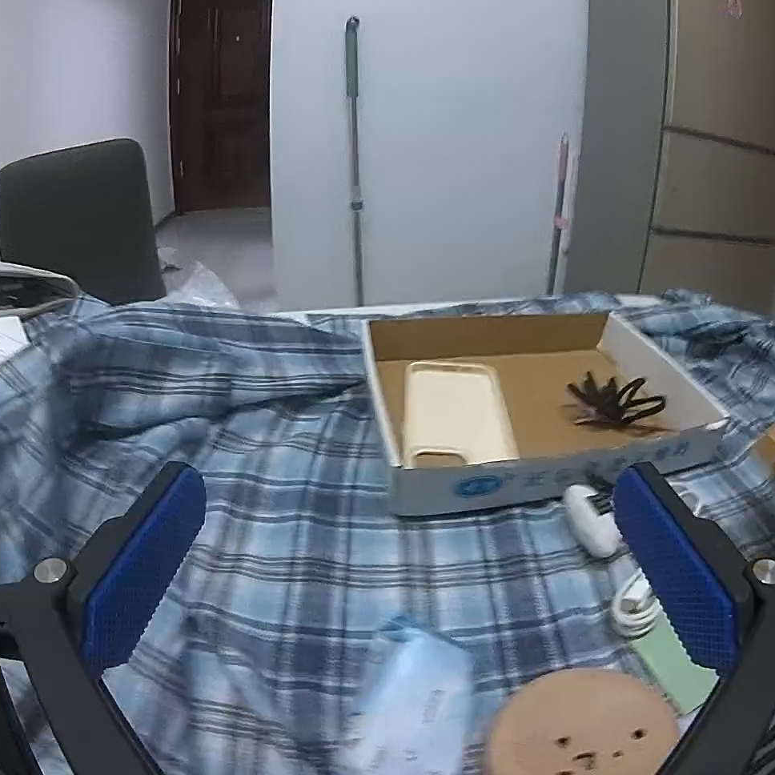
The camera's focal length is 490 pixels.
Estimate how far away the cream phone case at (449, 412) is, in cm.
36.8
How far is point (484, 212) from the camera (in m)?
1.495
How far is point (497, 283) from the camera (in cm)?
159.8
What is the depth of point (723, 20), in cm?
83.0
